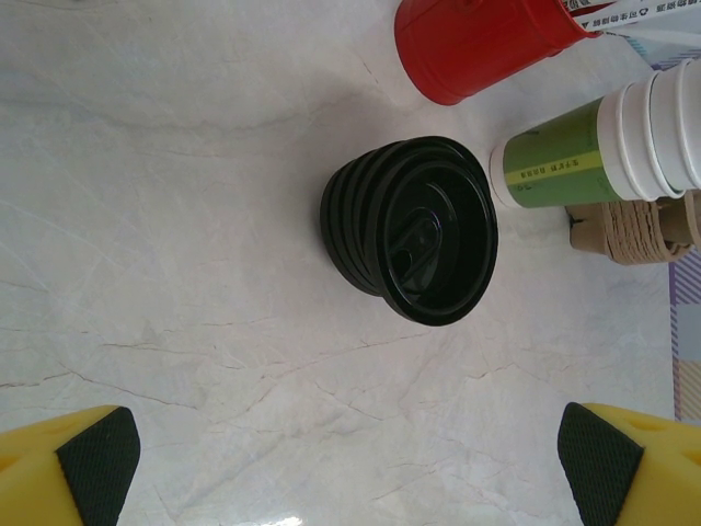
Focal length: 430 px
**Question:** What left-right shift would put the TCP in line with the black lids @ column 422, row 230?
**Answer:** Measured left/right from the fingertips, the black lids @ column 422, row 230 sit 4.2 centimetres to the right.

**Question:** how far do I still have to push forward to be even with the black lids @ column 422, row 230
**Answer:** Ignoring sideways offset, the black lids @ column 422, row 230 are ahead of the fingertips along the gripper's pointing direction by 15.2 centimetres.

